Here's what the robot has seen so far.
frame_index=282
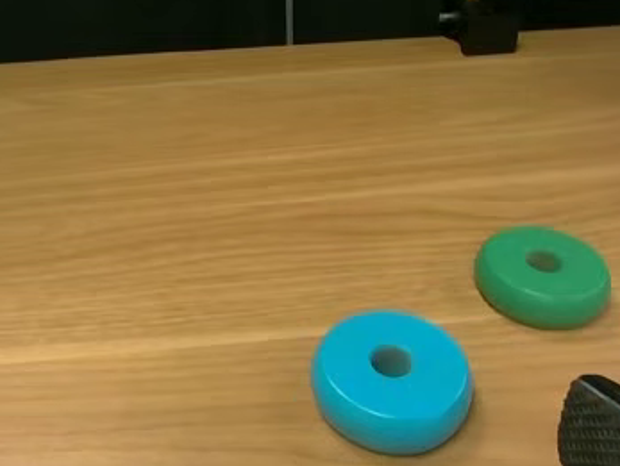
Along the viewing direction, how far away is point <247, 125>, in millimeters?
482
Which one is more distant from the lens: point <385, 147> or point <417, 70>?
point <417, 70>
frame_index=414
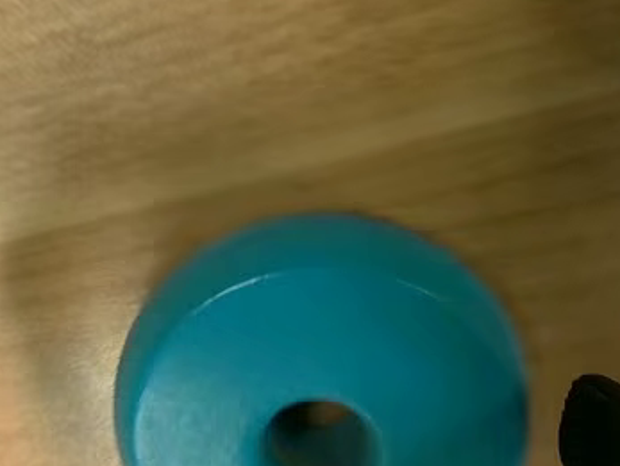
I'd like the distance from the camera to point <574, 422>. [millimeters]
84
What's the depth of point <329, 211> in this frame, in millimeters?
113
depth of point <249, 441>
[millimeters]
103
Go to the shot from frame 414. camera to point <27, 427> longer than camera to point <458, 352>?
Yep.
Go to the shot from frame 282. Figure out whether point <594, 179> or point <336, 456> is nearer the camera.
point <336, 456>
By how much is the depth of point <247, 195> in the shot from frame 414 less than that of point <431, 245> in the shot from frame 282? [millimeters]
266
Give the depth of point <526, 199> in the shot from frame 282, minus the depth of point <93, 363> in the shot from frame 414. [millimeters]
297
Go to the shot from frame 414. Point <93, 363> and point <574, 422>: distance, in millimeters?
76
